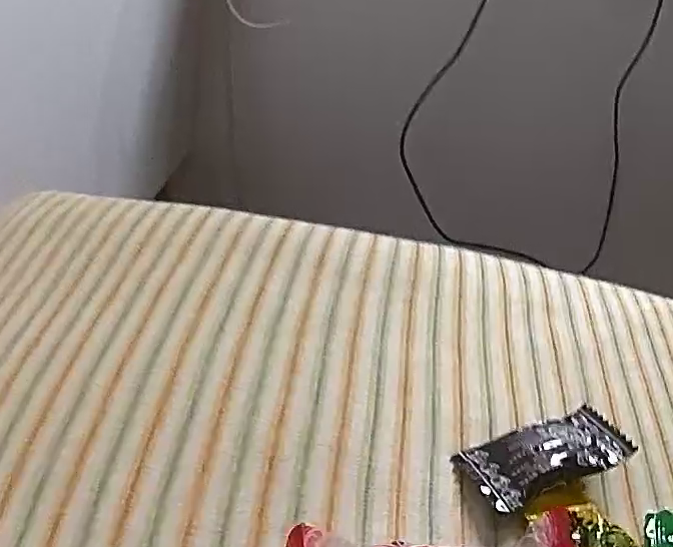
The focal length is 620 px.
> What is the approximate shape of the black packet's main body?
Roughly rectangular.
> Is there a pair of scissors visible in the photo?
No, there is not.
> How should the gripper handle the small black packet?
Gently, with a light pinch.
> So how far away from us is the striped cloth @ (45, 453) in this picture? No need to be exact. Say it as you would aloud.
Sixteen centimetres
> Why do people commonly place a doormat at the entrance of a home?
A doormat allows people to wipe dirt and moisture from their shoes before entering.
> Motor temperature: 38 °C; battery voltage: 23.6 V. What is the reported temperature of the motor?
The motor temperature is reported as 38 °C.
